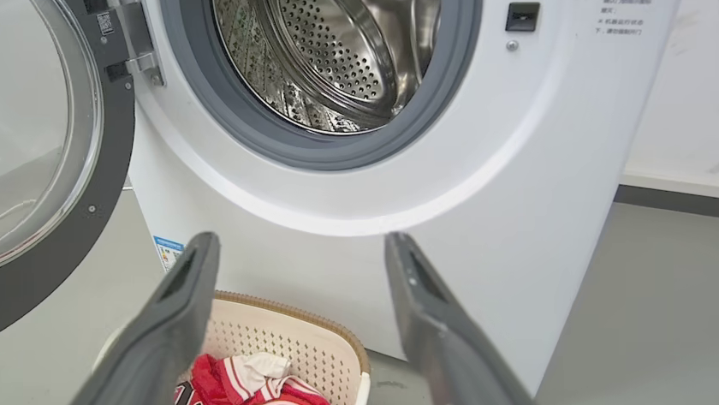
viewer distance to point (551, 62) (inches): 15
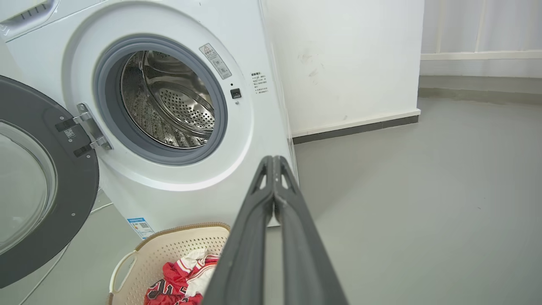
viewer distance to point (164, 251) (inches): 25
